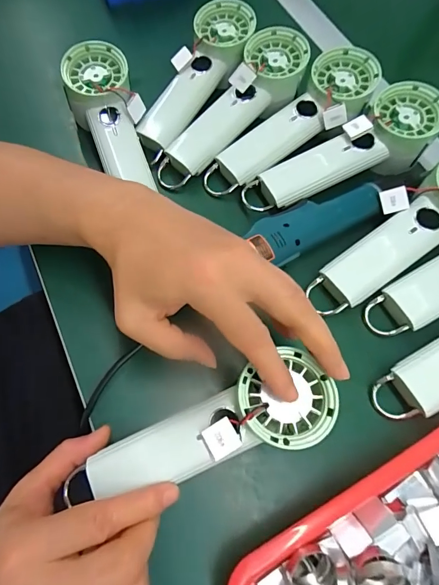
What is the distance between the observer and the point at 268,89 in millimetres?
374

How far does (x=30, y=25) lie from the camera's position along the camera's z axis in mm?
535

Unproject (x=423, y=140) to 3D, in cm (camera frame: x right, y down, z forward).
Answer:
(17.9, -13.7, 35.6)

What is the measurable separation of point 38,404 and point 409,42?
98.6 cm

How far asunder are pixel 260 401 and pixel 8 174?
0.253 metres

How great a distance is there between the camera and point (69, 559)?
0.716 ft

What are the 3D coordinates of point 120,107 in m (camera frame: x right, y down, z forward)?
(-0.096, -0.179, 0.348)

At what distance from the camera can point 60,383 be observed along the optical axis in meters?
0.432

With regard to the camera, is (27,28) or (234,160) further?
(27,28)

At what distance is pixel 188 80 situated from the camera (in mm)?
377

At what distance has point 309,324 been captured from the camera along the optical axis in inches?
9.49

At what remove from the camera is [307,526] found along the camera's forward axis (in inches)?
10.55

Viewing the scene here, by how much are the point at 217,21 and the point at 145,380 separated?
37.0 cm

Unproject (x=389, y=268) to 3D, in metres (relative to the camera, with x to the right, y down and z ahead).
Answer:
(0.138, -0.021, 0.335)

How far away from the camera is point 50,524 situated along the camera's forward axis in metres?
0.221

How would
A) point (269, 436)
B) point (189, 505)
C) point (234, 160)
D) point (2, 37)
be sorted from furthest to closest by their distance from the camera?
point (2, 37) > point (234, 160) > point (189, 505) > point (269, 436)

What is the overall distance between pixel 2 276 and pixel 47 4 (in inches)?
33.89

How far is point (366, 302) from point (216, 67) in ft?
0.903

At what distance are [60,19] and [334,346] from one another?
59.6cm

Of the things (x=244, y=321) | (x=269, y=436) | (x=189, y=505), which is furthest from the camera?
(x=189, y=505)

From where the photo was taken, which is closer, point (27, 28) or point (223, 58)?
point (223, 58)

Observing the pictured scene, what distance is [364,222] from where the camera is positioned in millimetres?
361

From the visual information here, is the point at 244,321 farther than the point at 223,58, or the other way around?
the point at 223,58
